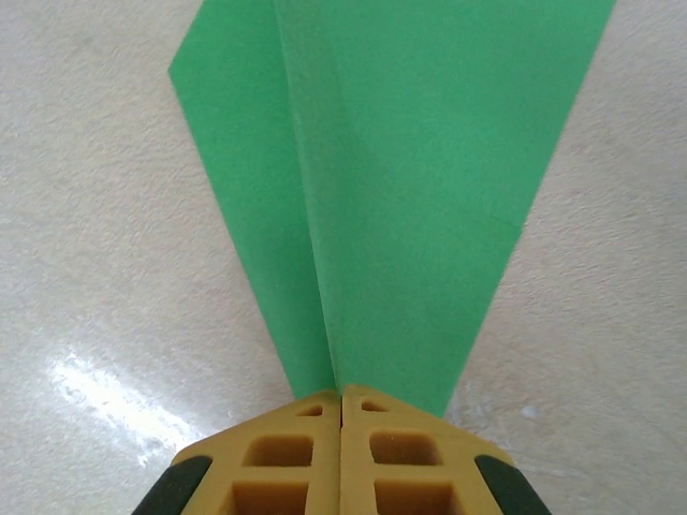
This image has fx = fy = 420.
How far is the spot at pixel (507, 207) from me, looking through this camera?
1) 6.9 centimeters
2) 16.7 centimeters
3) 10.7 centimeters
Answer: 3) 10.7 centimeters
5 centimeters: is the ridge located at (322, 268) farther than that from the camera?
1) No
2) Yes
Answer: 2) Yes
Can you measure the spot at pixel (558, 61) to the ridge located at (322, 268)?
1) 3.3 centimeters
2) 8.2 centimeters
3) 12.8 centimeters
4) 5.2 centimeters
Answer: 2) 8.2 centimeters
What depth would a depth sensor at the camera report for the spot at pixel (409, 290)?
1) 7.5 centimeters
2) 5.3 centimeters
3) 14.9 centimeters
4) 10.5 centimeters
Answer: 4) 10.5 centimeters
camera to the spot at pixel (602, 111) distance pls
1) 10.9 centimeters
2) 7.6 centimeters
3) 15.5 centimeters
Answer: 1) 10.9 centimeters
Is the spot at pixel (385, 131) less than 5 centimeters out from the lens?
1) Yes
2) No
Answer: 2) No
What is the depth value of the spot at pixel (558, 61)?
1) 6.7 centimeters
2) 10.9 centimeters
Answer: 2) 10.9 centimeters
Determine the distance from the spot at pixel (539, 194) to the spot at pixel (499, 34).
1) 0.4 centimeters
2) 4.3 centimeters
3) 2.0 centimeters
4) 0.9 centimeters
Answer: 2) 4.3 centimeters
